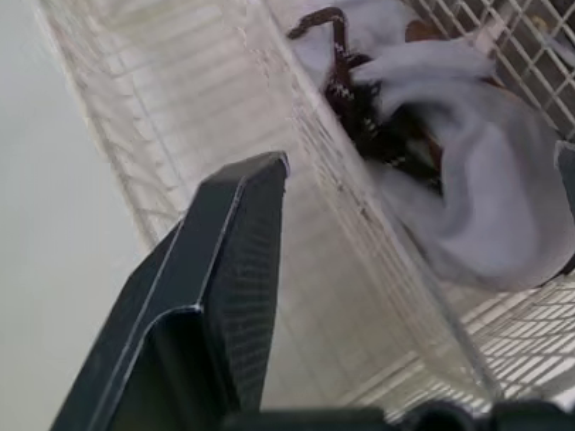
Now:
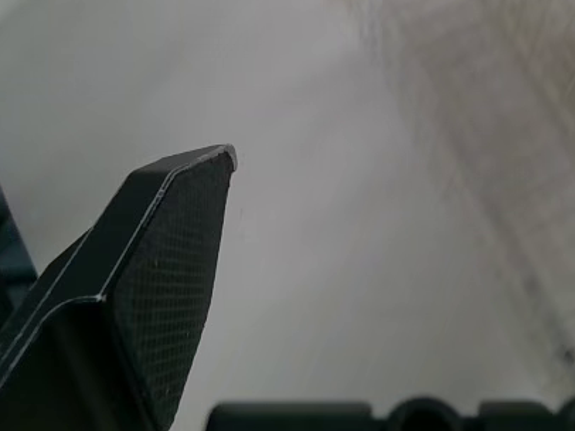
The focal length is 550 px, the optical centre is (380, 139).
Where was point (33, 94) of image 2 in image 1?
out of view
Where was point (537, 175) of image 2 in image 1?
hidden
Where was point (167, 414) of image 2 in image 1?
on the gripper
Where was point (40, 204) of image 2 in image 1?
out of view
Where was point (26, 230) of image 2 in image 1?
out of view
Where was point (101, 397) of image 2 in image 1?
on the gripper
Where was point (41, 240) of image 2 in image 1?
out of view
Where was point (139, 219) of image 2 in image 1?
on the gripper
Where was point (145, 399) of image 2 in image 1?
on the gripper
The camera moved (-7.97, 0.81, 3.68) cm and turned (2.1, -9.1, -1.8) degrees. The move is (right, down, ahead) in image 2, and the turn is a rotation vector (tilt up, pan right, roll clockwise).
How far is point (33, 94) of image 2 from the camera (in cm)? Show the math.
Same point in image 1: out of view, so can't triangulate
Depth ≈ 28.0 cm
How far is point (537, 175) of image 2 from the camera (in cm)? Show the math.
Same point in image 1: hidden, so can't triangulate
Depth ≈ 25.4 cm
